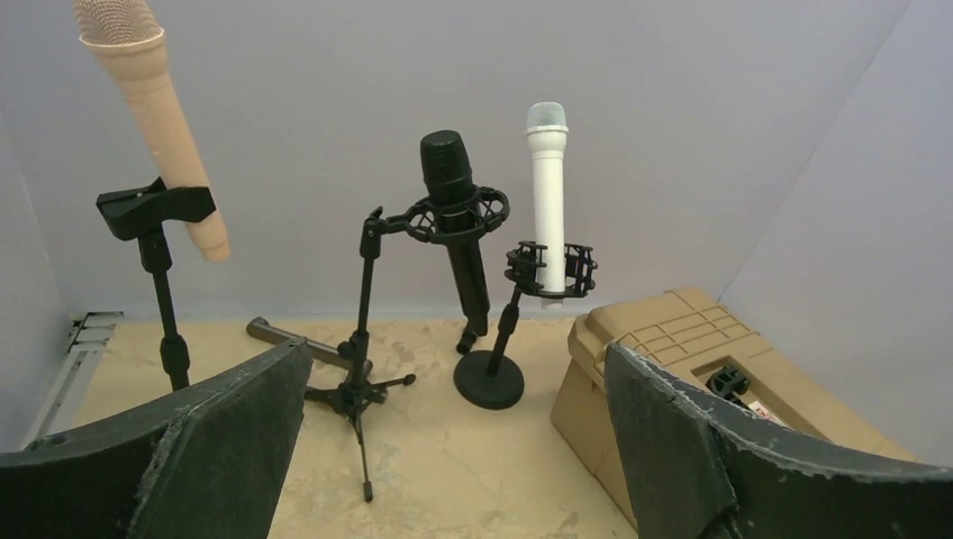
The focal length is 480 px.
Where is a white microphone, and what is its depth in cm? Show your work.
Position in the image: (547, 131)
Endpoints: (547, 102), (547, 291)
Span in pixels = 291 - 102 = 189 px
Real span ≈ 20.9 cm
Depth = focal length · real span / span in pixels = 480 · 20.9 / 189 = 53.1 cm
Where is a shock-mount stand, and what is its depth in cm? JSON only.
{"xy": [359, 392], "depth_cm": 59.2}
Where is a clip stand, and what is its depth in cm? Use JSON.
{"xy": [488, 375], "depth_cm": 73.3}
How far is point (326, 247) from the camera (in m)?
0.738
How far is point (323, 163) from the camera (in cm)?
65.7
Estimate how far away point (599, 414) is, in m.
0.607
